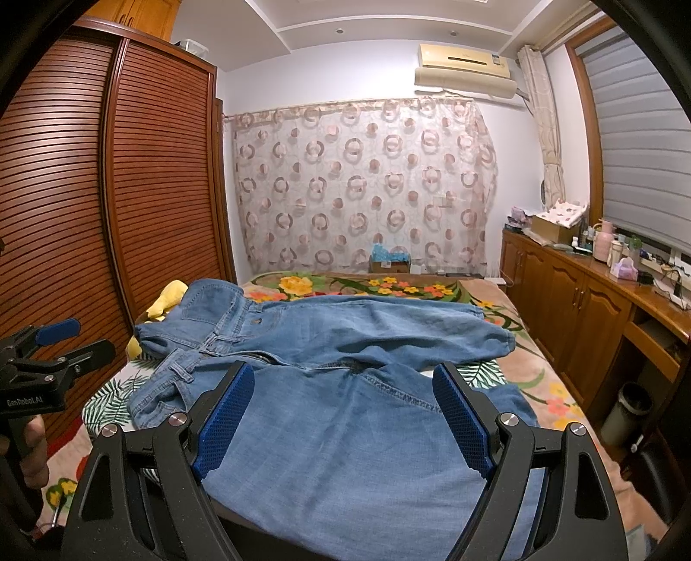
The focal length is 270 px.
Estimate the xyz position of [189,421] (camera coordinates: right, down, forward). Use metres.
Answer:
(-0.047, 0.038, 0.073)

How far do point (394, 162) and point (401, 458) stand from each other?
2.059 m

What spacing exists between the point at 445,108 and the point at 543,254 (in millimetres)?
1297

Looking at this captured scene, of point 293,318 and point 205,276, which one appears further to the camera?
point 205,276

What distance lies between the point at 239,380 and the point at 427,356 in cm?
23.7

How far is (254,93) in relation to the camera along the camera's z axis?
1781mm

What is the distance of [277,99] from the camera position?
1.781m

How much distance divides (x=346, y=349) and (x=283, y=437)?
13.5 centimetres

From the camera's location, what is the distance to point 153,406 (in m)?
0.220

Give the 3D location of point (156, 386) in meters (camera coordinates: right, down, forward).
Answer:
(-0.186, 0.088, 0.230)

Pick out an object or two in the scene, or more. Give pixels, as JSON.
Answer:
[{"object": "bin", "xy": [626, 410]}]

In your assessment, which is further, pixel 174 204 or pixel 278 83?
pixel 278 83

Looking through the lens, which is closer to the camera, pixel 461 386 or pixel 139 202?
pixel 461 386

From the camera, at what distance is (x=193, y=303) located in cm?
37.5

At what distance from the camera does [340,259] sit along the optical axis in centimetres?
216.1

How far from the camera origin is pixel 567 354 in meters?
1.004

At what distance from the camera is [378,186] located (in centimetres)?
192.8

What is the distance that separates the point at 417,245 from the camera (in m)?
2.008
